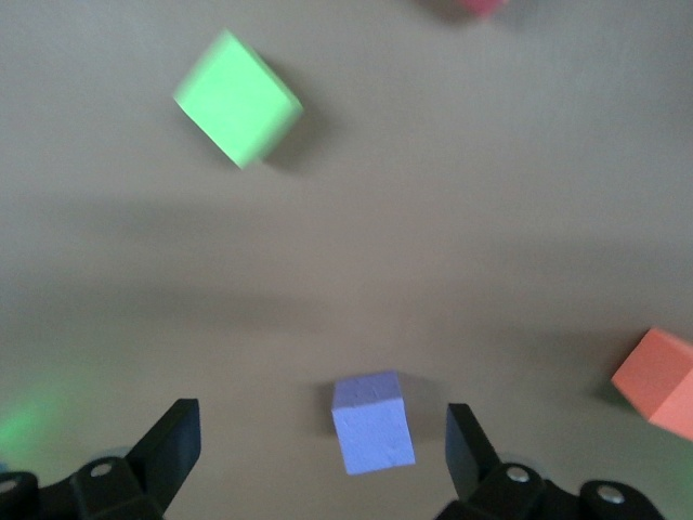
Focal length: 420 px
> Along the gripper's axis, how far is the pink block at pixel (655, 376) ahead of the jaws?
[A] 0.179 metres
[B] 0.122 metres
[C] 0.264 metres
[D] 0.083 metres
[A] 0.179 metres
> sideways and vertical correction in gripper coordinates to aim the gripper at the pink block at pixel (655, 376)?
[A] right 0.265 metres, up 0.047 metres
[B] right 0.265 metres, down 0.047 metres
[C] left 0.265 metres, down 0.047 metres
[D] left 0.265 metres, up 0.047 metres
[B] right 0.265 metres, down 0.047 metres
